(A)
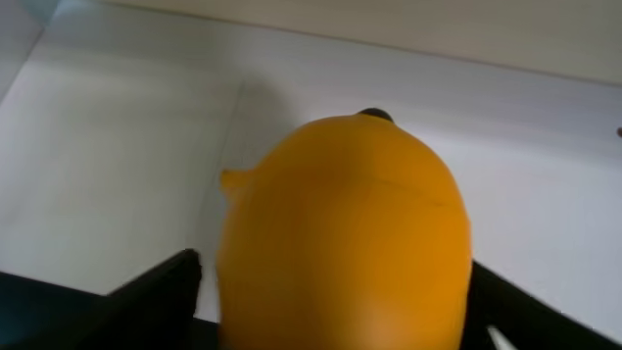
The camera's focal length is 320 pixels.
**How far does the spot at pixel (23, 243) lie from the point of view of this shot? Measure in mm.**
Approx. 186 mm

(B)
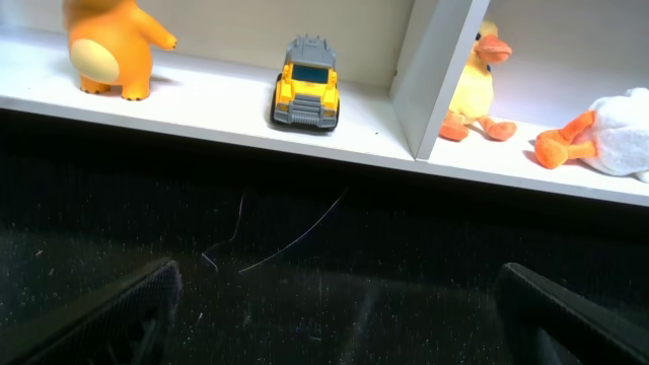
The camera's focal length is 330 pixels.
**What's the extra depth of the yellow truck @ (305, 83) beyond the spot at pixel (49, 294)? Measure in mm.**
Approx. 73 mm

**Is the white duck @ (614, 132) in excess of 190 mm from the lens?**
Yes

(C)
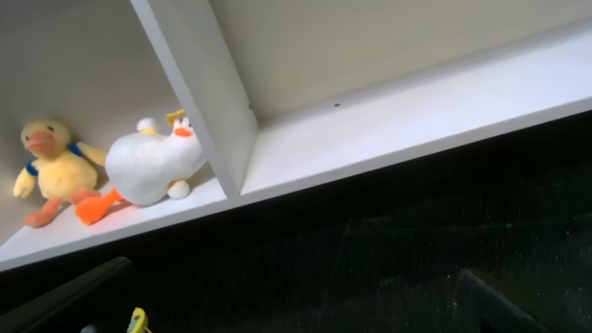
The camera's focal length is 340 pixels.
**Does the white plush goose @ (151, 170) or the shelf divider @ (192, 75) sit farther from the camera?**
The white plush goose

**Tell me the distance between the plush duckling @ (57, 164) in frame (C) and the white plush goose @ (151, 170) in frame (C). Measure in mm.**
Approx. 180 mm

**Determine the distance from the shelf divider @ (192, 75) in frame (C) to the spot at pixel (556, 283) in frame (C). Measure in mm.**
Approx. 309 mm

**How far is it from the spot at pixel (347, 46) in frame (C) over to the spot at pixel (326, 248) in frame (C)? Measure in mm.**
Approx. 242 mm

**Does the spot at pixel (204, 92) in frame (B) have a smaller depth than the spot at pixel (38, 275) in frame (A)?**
No

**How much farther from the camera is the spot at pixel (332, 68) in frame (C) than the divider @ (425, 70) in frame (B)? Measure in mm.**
107 mm

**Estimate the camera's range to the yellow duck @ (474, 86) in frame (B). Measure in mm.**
Approx. 365 mm

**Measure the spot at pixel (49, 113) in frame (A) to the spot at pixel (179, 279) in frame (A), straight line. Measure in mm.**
Approx. 207 mm

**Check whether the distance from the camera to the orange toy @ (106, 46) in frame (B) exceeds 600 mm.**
No

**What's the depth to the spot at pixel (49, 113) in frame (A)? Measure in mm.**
Approx. 219 mm

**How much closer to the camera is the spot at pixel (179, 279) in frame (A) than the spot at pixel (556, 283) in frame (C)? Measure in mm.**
137 mm

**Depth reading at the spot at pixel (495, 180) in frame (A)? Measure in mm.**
Approx. 205 mm

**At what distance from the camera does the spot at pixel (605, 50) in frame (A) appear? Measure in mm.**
Approx. 209 mm

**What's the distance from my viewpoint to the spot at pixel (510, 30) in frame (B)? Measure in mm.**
Approx. 390 mm

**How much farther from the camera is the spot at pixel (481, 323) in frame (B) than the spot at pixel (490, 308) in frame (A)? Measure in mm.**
200 mm

